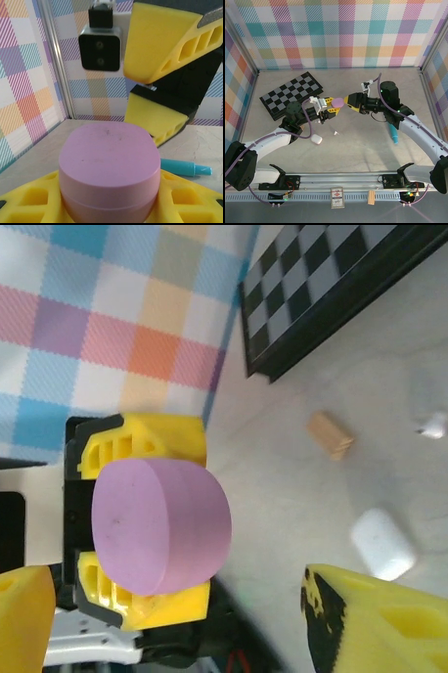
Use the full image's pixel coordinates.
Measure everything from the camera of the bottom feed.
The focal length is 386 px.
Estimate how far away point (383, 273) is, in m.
0.383
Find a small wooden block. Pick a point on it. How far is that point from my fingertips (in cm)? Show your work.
Where the fingertips would meet: at (176, 584), depth ≈ 9.3 cm
Small wooden block: at (330, 434), depth ≈ 41.9 cm
Ahead = object depth - fingertip depth = 41.9 - 9.3 = 32.6 cm
Right of the fingertips ≈ 17.4 cm
Down from the fingertips ≈ -4.0 cm
Total distance = √(ahead² + right² + down²) = √(32.6² + 17.4² + (-4.0)²) = 37.2 cm
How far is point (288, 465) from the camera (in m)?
0.498
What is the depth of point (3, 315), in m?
0.635
